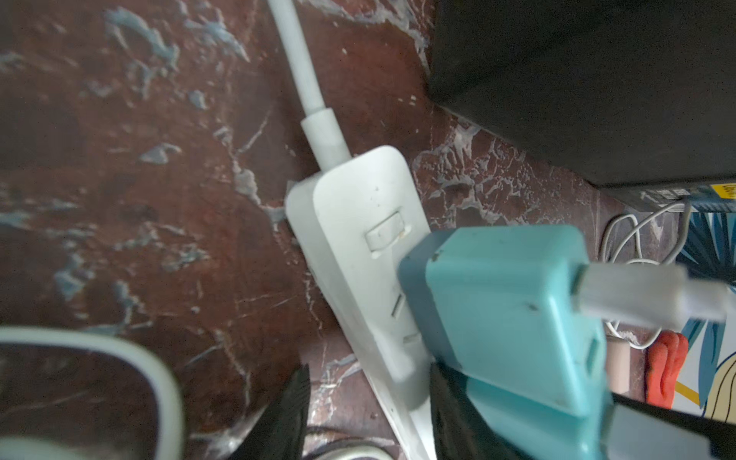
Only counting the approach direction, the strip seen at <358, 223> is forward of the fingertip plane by 11 mm.
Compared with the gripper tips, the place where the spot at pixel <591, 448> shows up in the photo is lower.
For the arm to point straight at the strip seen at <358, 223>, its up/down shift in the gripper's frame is 53 mm up.
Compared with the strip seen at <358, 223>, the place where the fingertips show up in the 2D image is lower.
